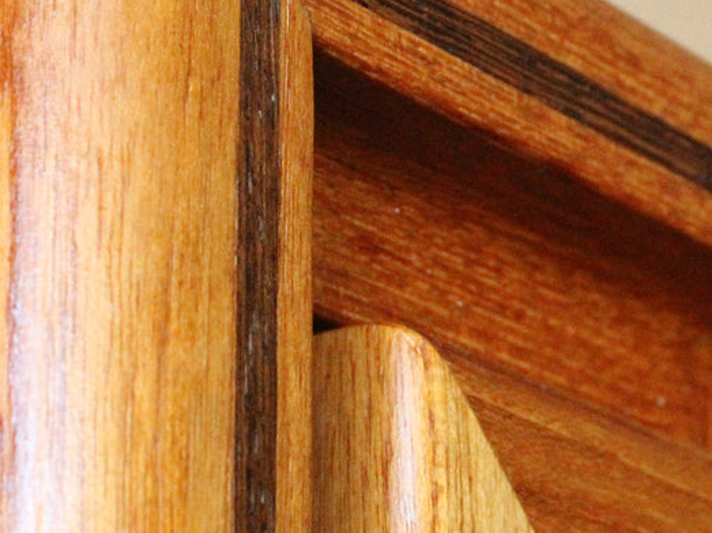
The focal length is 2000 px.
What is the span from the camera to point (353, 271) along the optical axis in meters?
0.34

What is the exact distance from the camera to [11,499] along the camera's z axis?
10.0 inches

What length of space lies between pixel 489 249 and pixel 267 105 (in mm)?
87

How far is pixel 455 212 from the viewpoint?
0.36 metres

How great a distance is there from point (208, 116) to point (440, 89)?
6 centimetres

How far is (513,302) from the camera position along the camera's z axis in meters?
0.38

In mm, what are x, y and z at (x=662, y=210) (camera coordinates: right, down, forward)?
(59, -11, 382)

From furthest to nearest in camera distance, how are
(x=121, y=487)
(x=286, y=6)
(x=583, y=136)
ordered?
(x=583, y=136) → (x=286, y=6) → (x=121, y=487)

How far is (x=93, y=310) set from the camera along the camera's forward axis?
0.26 metres

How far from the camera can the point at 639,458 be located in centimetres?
39

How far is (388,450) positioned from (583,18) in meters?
0.10

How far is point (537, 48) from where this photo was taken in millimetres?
357

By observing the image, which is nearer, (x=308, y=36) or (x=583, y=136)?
(x=308, y=36)

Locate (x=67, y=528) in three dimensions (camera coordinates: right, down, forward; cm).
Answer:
(-4, 3, 25)

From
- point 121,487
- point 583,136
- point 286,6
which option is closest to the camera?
point 121,487

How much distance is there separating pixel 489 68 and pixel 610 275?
0.24ft

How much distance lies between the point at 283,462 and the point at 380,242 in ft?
0.23

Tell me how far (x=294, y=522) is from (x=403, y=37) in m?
0.09

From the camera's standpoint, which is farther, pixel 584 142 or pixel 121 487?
pixel 584 142

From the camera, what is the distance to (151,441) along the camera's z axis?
263 millimetres

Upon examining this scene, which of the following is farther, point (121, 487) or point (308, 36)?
point (308, 36)

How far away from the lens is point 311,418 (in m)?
0.31

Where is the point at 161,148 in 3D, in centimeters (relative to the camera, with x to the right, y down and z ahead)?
(-3, -2, 27)
